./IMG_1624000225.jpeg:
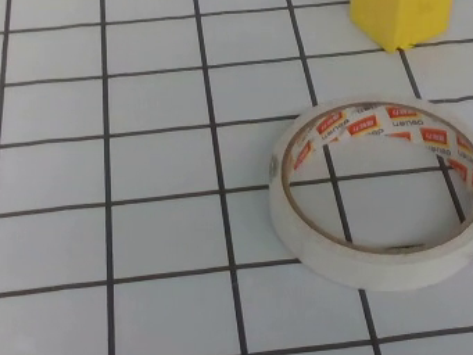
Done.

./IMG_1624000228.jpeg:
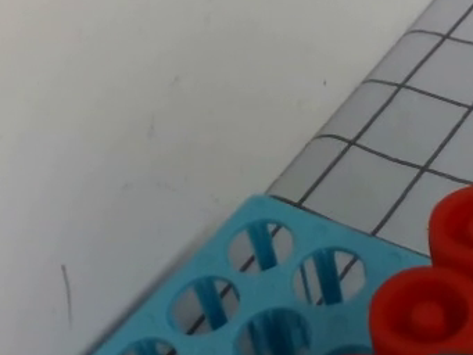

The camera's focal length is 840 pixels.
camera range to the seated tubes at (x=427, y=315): 20.6 centimeters
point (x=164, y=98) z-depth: 34.9 centimeters
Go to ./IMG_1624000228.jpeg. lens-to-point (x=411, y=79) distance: 46.1 centimeters
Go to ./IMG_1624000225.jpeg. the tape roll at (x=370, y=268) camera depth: 32.9 centimeters
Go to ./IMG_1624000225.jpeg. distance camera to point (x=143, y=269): 34.9 centimeters
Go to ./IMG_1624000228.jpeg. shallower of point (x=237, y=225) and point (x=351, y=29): point (x=237, y=225)
